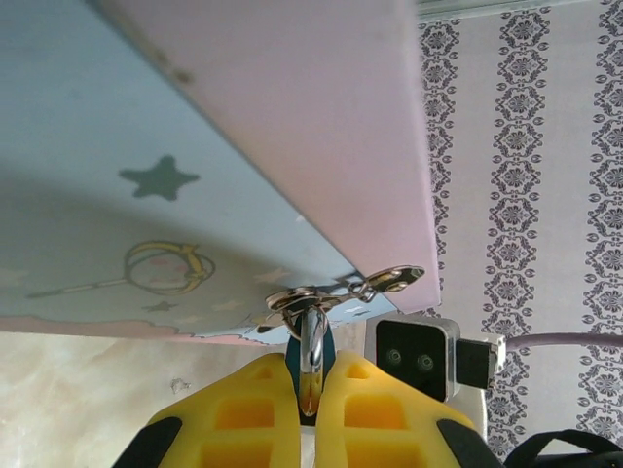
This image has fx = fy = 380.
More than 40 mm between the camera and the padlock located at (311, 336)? yes
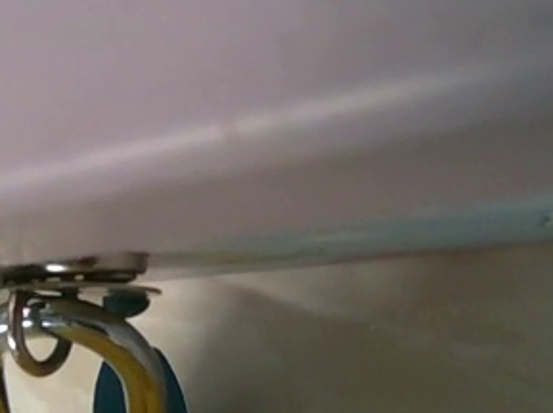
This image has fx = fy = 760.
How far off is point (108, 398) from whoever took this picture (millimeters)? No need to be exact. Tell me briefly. Approximately 89 mm.
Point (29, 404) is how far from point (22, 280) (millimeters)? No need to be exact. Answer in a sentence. It comes to 58 mm.
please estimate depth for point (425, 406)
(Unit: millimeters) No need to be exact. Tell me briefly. 95 mm or so.
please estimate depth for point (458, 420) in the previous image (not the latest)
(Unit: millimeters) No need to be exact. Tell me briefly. About 64 mm from the camera.
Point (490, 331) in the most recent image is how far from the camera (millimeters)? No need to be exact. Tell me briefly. About 93 mm.
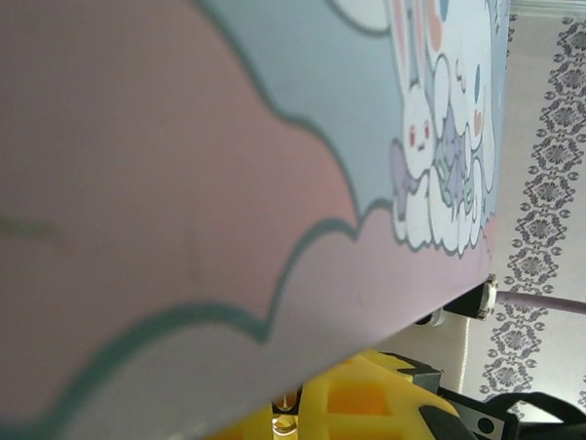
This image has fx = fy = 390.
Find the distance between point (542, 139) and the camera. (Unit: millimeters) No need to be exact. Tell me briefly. About 615 mm.
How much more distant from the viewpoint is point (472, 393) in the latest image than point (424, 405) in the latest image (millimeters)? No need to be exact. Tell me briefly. 556 mm behind.
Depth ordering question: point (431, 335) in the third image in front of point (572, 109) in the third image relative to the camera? yes
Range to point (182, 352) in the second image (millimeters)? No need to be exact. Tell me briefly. Maybe 113 mm.
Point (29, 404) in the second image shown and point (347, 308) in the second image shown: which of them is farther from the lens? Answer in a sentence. Point (29, 404) in the second image shown is further away.
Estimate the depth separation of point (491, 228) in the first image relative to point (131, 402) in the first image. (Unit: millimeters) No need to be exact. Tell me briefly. Just about 453 mm.
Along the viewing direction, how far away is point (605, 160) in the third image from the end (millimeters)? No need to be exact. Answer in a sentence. The camera is 563 mm from point (605, 160) in the third image from the end.
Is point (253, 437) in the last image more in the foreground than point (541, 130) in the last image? yes
